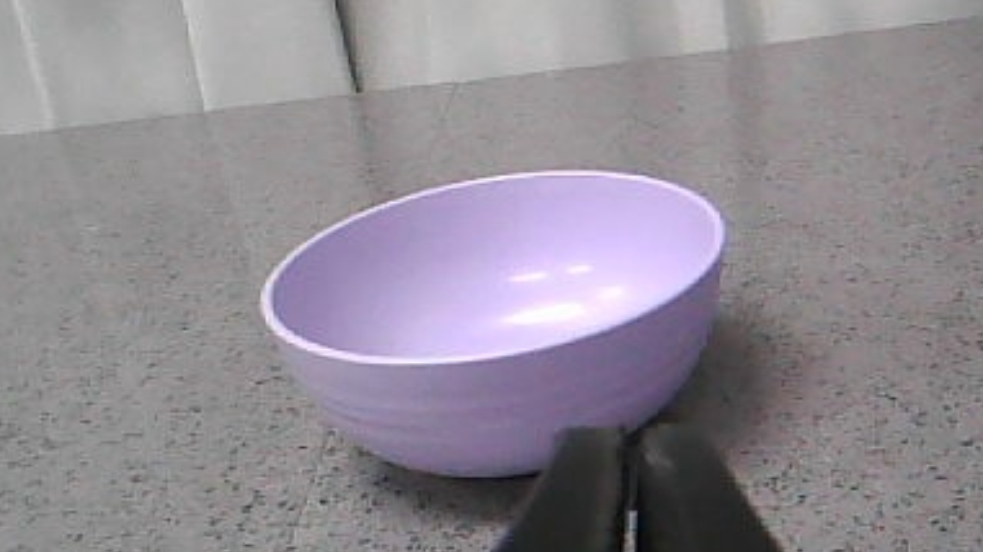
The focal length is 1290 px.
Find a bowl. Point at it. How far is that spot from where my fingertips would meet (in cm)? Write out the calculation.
Where the fingertips would meet: at (638, 526), depth ≈ 12.0 cm
Bowl: at (463, 321), depth ≈ 42.2 cm
Forward = object depth - fingertip depth = 42.2 - 12.0 = 30.2 cm
Right of the fingertips ≈ -5.7 cm
Down from the fingertips ≈ 0.8 cm
Total distance = √(forward² + right² + down²) = √(30.2² + (-5.7)² + 0.8²) = 30.7 cm
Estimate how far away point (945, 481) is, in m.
0.34
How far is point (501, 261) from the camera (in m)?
0.43
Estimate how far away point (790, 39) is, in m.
0.82
